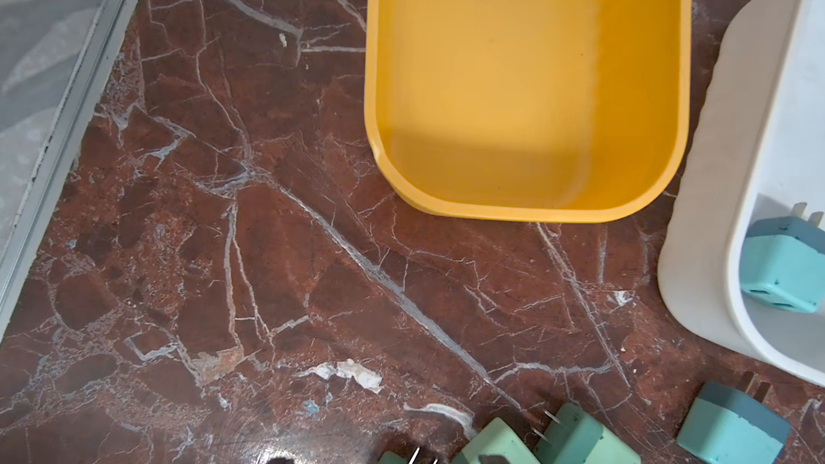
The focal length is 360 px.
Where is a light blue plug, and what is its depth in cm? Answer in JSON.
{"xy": [793, 254], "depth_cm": 21.8}
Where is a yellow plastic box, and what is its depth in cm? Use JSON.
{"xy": [525, 90], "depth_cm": 24.1}
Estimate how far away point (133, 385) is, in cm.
23.1
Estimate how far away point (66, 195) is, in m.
0.234
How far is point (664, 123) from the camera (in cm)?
18.7
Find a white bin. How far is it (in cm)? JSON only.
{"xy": [800, 123], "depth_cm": 24.8}
